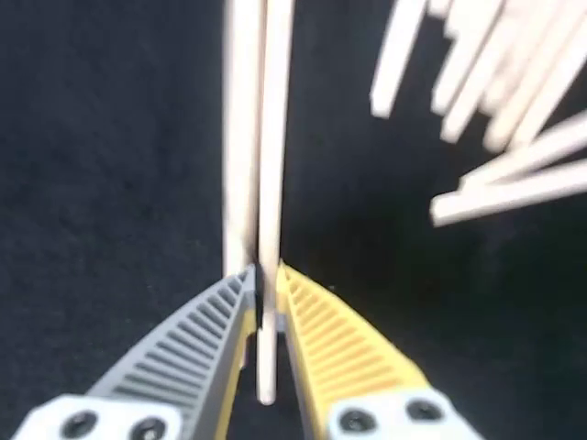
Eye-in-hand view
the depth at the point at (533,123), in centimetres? 10.3cm.
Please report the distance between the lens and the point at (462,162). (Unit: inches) 4.2in.
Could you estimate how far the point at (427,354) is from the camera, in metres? 0.133m.
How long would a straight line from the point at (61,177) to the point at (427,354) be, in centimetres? 12.0cm.
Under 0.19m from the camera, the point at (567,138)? Yes.
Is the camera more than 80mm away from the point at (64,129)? Yes.
